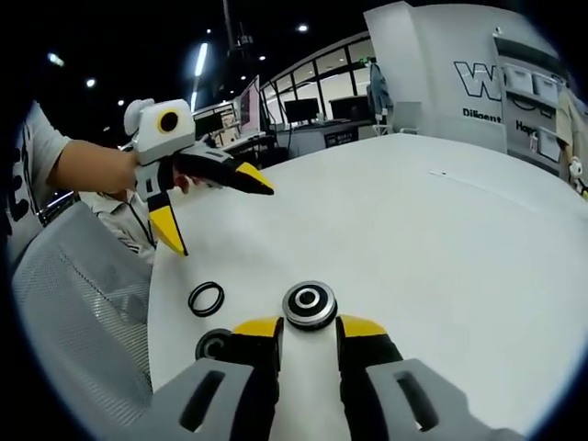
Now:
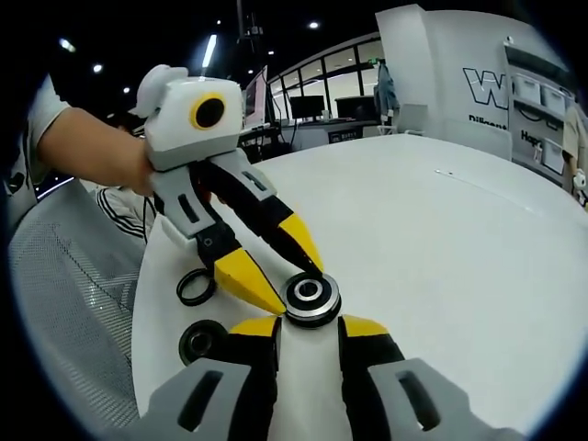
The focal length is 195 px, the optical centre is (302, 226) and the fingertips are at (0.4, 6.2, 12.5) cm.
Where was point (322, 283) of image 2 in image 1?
[320, 291]
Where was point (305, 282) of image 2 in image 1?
[304, 291]
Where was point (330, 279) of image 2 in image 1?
[326, 288]
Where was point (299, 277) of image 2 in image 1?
[299, 287]
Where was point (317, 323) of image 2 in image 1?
[316, 327]
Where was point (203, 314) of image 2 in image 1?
[215, 323]
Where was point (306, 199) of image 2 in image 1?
[303, 208]
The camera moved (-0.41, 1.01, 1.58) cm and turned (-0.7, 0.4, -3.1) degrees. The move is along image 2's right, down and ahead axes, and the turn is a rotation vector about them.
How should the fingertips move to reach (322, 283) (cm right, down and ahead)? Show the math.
In image 1: (320, 291)
Lens distortion: small
With the camera's turn undone = (320, 291) rotated by (0.7, -0.4, 3.1) degrees = (315, 289)
Shift in x = 315 - 322 = -7 px, too small to triangulate
Depth by eye ≈ 13.2 cm
Right of the camera ≈ 1.5 cm
Down from the camera ≈ 4.0 cm
From the fingertips = (right, down, depth) - fingertips = (1.5, 4.0, 13.2) - (0.4, 6.2, 12.5) = (1.1, -2.2, 0.7) cm
Between the fingers? no
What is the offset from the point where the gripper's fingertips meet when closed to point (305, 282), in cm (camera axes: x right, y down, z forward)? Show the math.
In image 1: (304, 291)
Lens distortion: small
With the camera's turn undone = (304, 291) rotated by (0.7, -0.4, 3.1) degrees = (299, 288)
Shift in x = 299 - 305 = -6 px, too small to triangulate
Depth by eye ≈ 13.5 cm
Right of the camera = (x - centre x) × depth / focal length = (305 - 302) × 13.5 / 195 = 0.2 cm
Down from the camera = (y - centre y) × depth / focal length = (282 - 226) × 13.5 / 195 = 3.9 cm
From the fingertips = (right, down, depth) - fingertips = (0.2, 3.9, 13.5) - (0.4, 6.2, 12.5) = (-0.2, -2.3, 1.0) cm
Between the fingers? no
